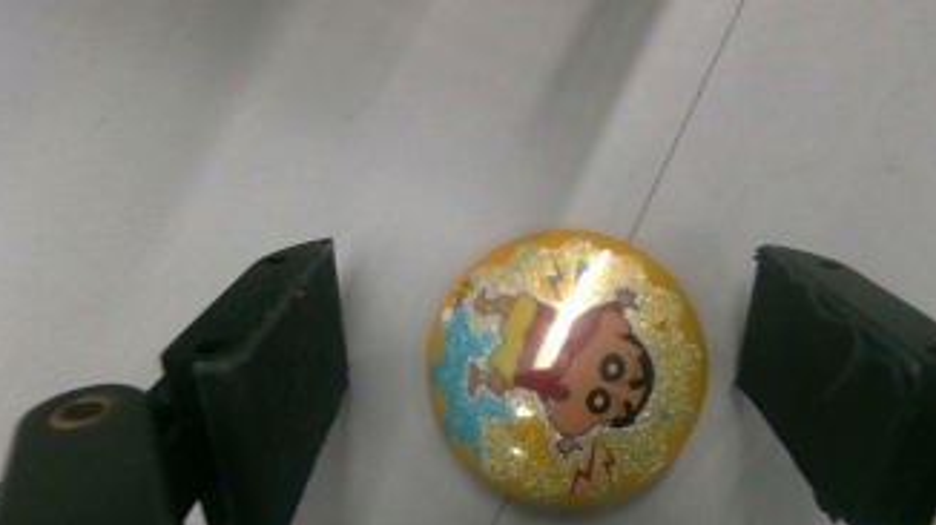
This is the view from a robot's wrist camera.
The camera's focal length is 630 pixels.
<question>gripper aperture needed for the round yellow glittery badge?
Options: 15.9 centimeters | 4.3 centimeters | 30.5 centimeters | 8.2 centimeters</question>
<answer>4.3 centimeters</answer>
